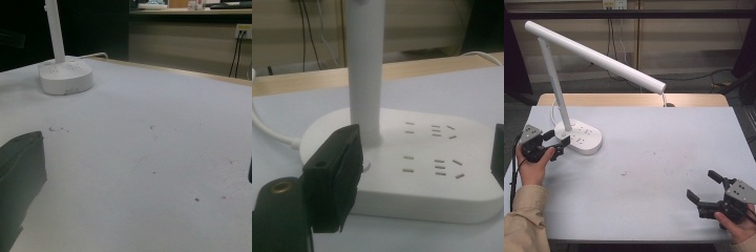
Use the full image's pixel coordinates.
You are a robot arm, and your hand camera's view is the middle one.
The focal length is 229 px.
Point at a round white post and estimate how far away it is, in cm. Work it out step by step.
Pixel: (363, 68)
Edge pixels: (349, 73), (381, 73)
Span in the image = 381 - 349 = 32 px
Physical span: about 2.1 cm
Distance from the camera = focal length * physical span / span in the image = 229 * 2.1 / 32 = 15.0 cm
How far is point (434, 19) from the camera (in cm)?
151.2
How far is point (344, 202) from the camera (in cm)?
8.0
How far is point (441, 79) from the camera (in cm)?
35.7
